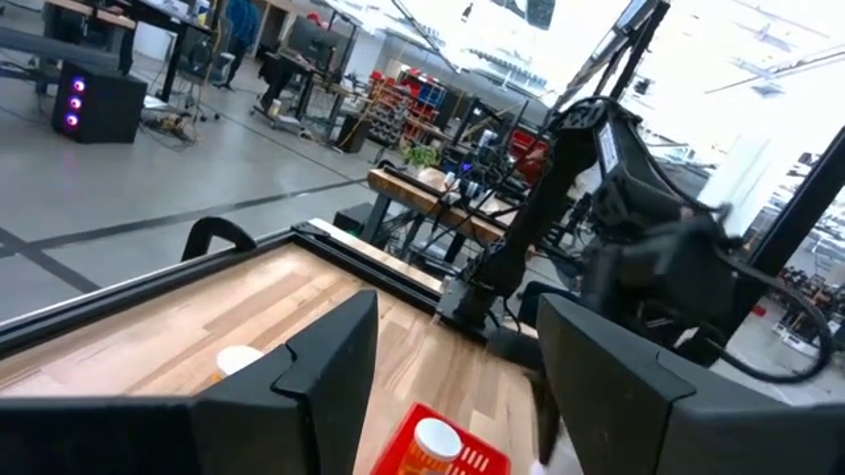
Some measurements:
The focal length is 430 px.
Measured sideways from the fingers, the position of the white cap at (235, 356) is 18.3 cm left.
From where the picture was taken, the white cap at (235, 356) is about 38.6 cm away.
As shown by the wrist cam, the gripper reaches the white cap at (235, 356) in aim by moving down.
